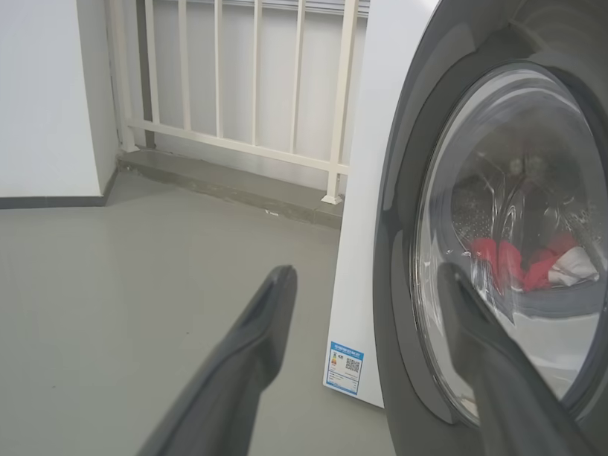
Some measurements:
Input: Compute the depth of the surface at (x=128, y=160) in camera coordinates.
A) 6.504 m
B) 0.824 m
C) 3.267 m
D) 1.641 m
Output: D
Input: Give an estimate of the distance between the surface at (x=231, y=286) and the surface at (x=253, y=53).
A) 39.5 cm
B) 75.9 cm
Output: B
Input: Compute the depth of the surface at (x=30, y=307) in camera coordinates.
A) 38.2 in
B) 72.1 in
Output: A
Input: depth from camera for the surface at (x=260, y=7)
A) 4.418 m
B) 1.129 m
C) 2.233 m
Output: B
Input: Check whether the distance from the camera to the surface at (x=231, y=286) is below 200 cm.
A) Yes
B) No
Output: A
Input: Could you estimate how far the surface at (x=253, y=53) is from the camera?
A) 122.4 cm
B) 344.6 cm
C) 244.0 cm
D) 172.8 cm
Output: A
